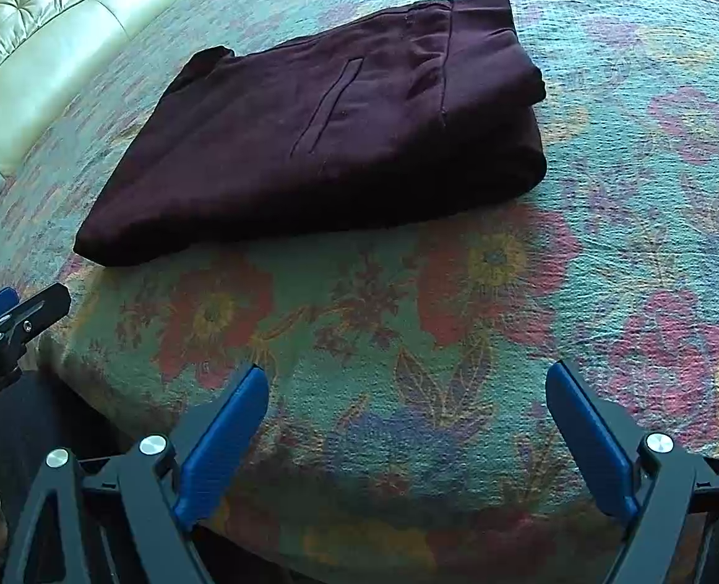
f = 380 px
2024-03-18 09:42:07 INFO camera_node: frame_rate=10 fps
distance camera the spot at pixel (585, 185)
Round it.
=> Estimated at 0.15 meters.
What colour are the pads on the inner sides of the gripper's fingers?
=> Blue
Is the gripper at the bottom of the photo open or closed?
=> It is open
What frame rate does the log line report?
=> The log line reports a frame rate of 10 fps.
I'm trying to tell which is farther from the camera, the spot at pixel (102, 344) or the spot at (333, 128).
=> It would be the spot at pixel (102, 344).
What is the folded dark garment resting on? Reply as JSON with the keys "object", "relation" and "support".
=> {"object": "folded dark garment", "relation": "on", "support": "floral bedspread"}
